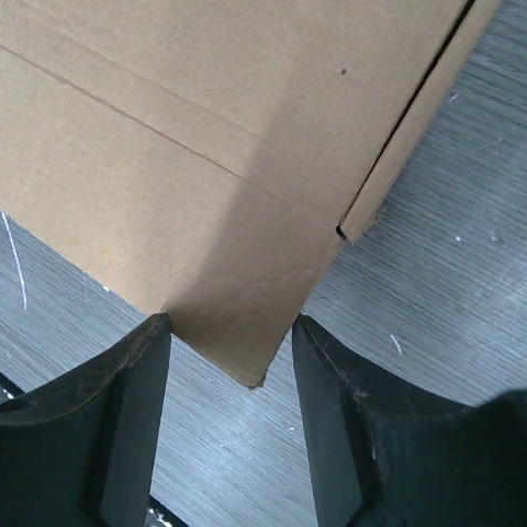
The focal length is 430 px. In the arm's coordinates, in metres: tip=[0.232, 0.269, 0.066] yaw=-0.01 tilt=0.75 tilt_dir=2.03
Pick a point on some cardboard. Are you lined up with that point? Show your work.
Cardboard: pixel (193, 147)
Where the gripper would land if lowered straight down: (227, 320)
Offset right in the image ≈ -0.004 m
Offset up in the image ≈ 0.057 m
Image right, in the arm's axes = (cos(yaw), sin(yaw)) = (cos(-0.01), sin(-0.01)) = (1.000, -0.010)
Image up, in the arm's axes = (-sin(yaw), cos(yaw)) = (0.010, 1.000)
Move = offset right · image right + offset up · image up = -0.004 · (1.000, -0.010) + 0.057 · (0.010, 1.000) = (-0.003, 0.057) m
Target = tip + move = (0.232, 0.269) + (-0.003, 0.057) = (0.229, 0.326) m
Distance to move = √((-0.003)² + 0.057²) = 0.057 m
Lined up (within 0.02 m)? 0.057 ≥ 0.02, so no
